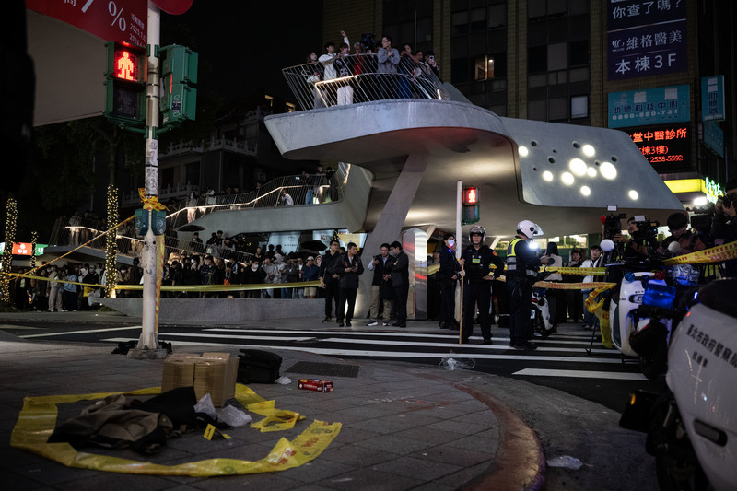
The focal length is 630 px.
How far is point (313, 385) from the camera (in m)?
4.68
